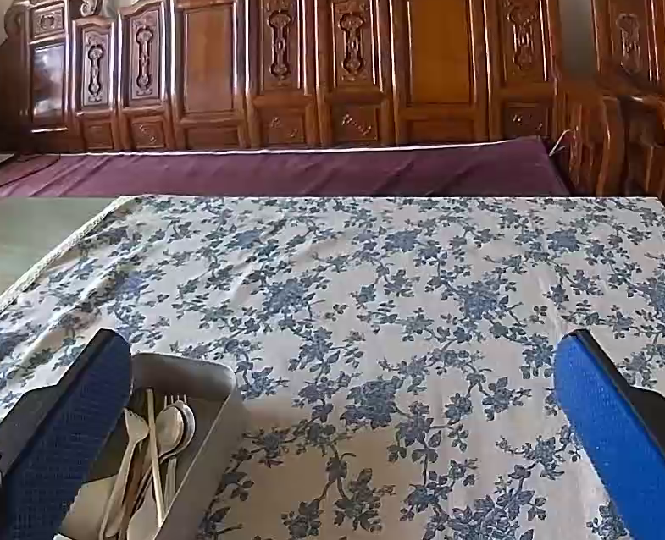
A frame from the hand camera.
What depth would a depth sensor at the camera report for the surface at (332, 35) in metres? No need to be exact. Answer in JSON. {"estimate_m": 1.4}
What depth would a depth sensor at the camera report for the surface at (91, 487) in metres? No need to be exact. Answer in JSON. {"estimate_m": 0.4}
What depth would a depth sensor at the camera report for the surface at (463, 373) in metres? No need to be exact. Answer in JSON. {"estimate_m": 0.5}
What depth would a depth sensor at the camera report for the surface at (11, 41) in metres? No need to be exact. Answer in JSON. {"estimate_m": 1.7}
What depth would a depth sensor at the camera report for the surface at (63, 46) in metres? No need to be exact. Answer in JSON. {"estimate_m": 1.6}
